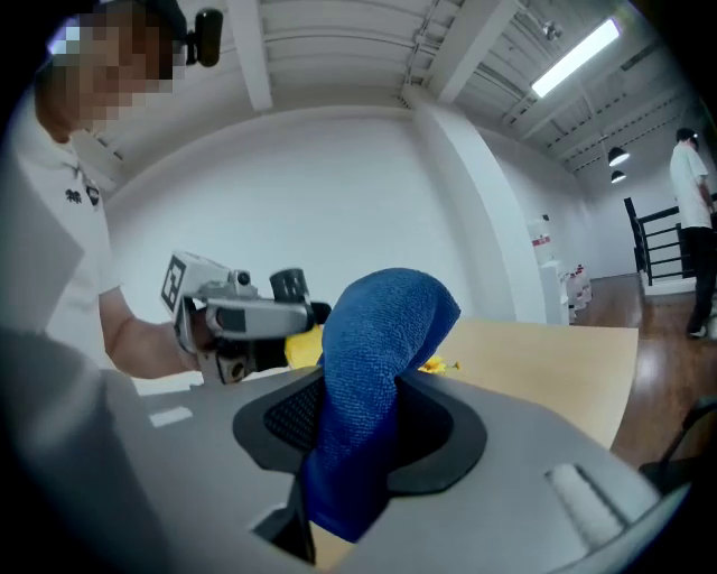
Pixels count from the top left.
Where along the depth axis is the spot at (483, 246), counting from the camera? Answer in a sentence. Answer: Its depth is about 107.4 cm.
In the actual world, the spot at (483, 246) is how far from the spot at (402, 188)? Tell me briefly. Answer: Best guess: 73.2 cm.
I'd like to know which is nearer the camera: the spot at (376, 228) or the spot at (273, 252). Answer in a sentence. Answer: I'd say the spot at (273, 252).
I need the actual distance from the spot at (376, 228) to the spot at (378, 251), not the on-screen one. Answer in a sentence. Answer: My estimate is 15.9 cm.
i need the depth for the spot at (316, 173)
Answer in a sentence. Answer: It's roughly 101.2 cm from the lens.
How much distance separates the camera from the spot at (378, 251)? Tell me briefly. Answer: Around 103.7 cm.
I want to know how far the spot at (402, 188) is from the camera. Tell me briefly. Answer: Around 112.7 cm.
How far away does the spot at (514, 235) sit from the point where this was shot? Tell me briefly. Answer: Around 100.1 cm.
